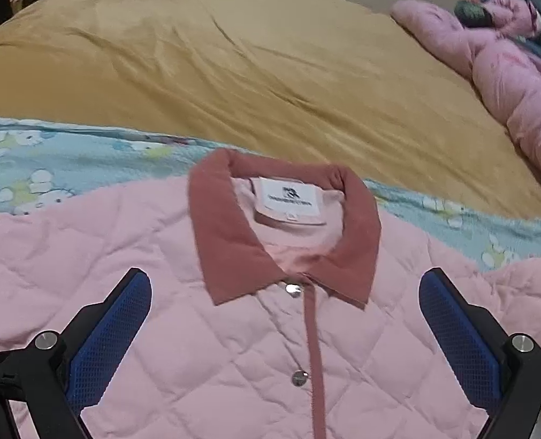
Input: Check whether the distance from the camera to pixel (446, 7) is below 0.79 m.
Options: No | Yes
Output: No
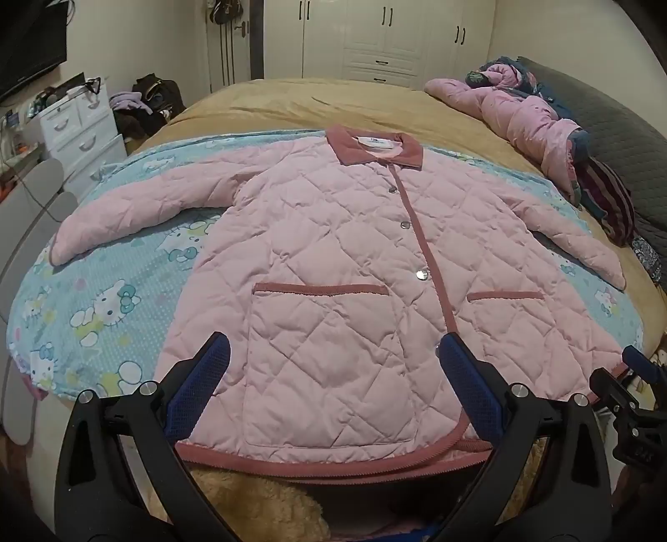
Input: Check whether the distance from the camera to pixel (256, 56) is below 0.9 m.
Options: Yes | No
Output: No
